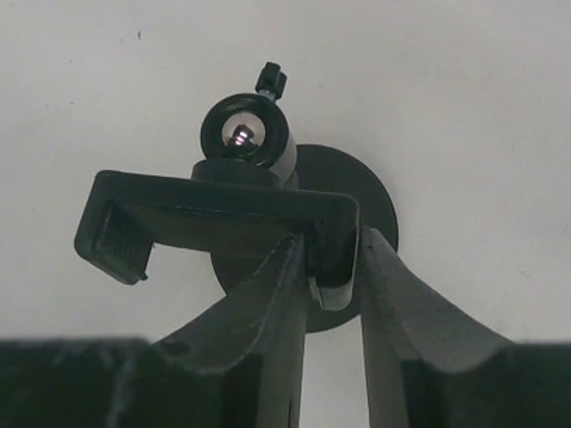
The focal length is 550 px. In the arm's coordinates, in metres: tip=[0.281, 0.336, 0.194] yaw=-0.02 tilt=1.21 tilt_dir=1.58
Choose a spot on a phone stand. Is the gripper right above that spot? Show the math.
Phone stand: pixel (223, 212)
Spot straight below the gripper: (331, 241)
Gap right in the image ~ -0.026 m
Gap up in the image ~ 0.004 m
Image right, in the arm's axes = (cos(yaw), sin(yaw)) = (cos(-0.02), sin(-0.02)) = (1.000, -0.020)
Image up, in the arm's axes = (-sin(yaw), cos(yaw)) = (0.020, 1.000)
Move = gap right * image right + gap up * image up = -0.026 * (1.000, -0.020) + 0.004 * (0.020, 1.000) = (-0.026, 0.005) m
New position = tip + move = (0.281, 0.336) + (-0.026, 0.005) = (0.255, 0.341) m
Length of the move = sqrt((-0.026)**2 + 0.005**2) = 0.026 m
Lined up (within 0.02 m)? 0.026 >= 0.02, so no
